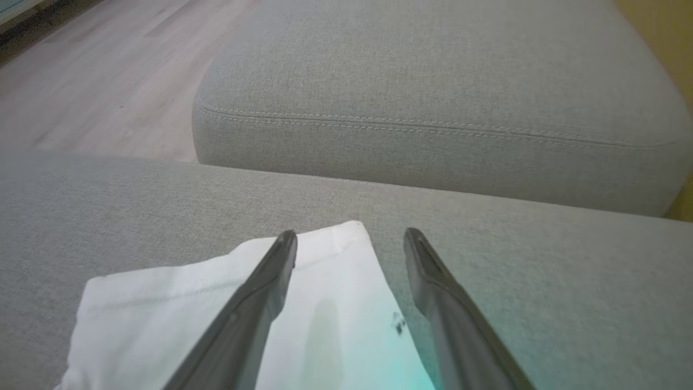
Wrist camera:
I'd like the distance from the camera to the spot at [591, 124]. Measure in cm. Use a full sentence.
The spot at [591, 124] lies at roughly 22.6cm from the camera.
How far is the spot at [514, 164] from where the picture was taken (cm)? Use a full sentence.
The spot at [514, 164] lies at roughly 24.5cm from the camera.
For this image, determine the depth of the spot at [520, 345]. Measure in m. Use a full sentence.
The spot at [520, 345] sits 0.108m from the camera.
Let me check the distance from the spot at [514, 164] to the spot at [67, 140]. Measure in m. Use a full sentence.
Taking depth into account, the spot at [514, 164] and the spot at [67, 140] are 1.249m apart.
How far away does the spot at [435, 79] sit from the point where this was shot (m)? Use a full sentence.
Measured from the camera, the spot at [435, 79] is 0.252m away.
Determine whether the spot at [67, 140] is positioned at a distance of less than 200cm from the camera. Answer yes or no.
yes
